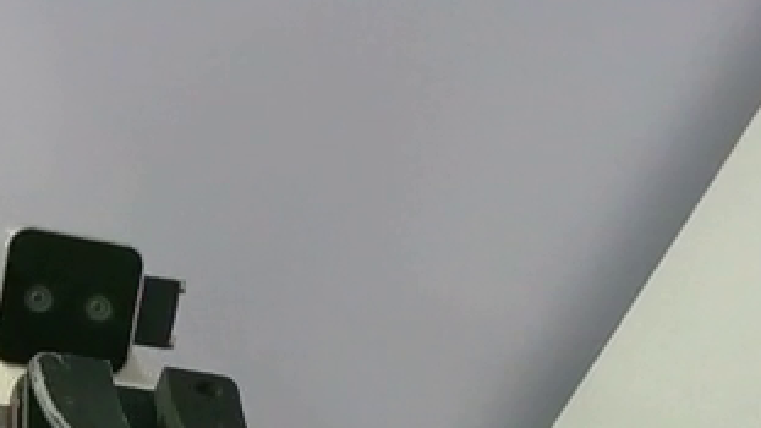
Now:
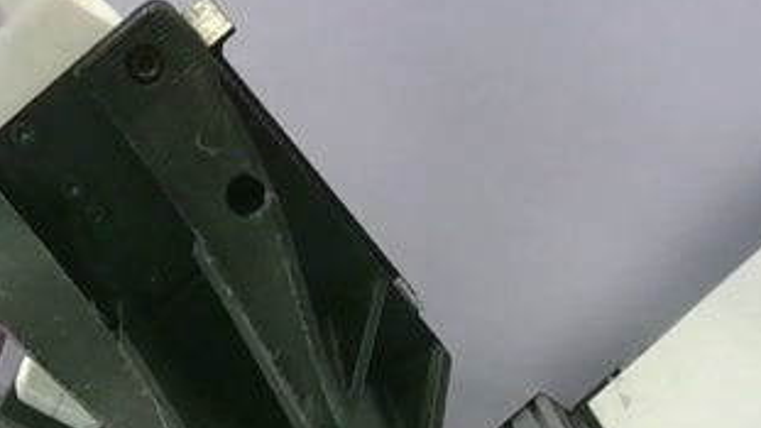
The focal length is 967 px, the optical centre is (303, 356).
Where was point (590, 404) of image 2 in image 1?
out of view
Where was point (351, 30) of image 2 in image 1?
hidden
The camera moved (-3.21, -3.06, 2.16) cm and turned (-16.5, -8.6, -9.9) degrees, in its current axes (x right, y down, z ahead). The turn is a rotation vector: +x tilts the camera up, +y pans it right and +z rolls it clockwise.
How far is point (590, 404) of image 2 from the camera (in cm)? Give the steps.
Same point in image 1: out of view, so can't triangulate
Depth ≈ 83.7 cm
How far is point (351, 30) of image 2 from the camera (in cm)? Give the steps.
Same point in image 1: hidden, so can't triangulate
Depth ≈ 70.4 cm
